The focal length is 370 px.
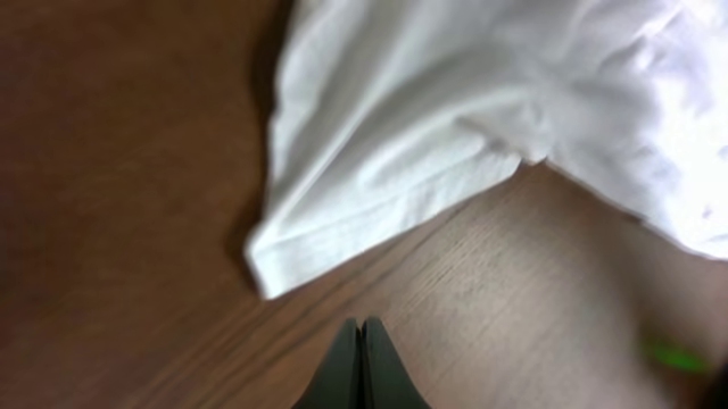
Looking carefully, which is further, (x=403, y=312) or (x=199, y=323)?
(x=403, y=312)

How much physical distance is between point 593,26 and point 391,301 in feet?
0.84

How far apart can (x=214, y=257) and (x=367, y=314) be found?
3.19 inches

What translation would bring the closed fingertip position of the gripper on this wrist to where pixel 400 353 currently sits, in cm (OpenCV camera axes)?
(2.0, 4.6, 10.4)

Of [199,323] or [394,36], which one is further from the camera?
[394,36]

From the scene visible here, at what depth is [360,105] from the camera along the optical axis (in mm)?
192

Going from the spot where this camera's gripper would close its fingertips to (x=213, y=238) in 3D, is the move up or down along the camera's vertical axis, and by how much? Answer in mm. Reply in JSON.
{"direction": "up", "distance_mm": 19}

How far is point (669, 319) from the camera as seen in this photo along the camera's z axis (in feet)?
1.03

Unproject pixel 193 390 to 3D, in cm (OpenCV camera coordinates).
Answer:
(-7.3, 7.9, 15.5)

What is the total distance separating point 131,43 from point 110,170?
0.173ft

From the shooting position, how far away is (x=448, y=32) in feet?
0.72

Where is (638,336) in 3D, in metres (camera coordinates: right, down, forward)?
(0.219, 0.106, 0.293)

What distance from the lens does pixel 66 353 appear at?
0.451 ft

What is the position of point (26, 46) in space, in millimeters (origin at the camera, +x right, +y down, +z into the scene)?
(-125, -59, 135)

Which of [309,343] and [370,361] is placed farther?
[309,343]

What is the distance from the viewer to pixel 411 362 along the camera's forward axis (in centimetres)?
20.1

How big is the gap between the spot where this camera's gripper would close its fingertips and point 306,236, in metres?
0.09

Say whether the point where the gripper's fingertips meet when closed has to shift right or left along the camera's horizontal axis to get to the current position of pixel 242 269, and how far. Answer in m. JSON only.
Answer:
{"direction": "left", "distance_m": 0.054}

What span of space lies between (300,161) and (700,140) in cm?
37.8

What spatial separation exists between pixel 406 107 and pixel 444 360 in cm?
14.5

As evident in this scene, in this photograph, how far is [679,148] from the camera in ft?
1.05

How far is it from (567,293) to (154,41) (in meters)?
0.28

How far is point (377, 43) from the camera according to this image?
19.7 cm

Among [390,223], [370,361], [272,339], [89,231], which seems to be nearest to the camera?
[370,361]

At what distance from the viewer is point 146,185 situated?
150 millimetres

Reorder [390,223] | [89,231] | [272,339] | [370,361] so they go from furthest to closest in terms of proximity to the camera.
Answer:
[390,223]
[272,339]
[89,231]
[370,361]

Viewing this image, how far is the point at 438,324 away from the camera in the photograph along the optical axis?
0.688ft
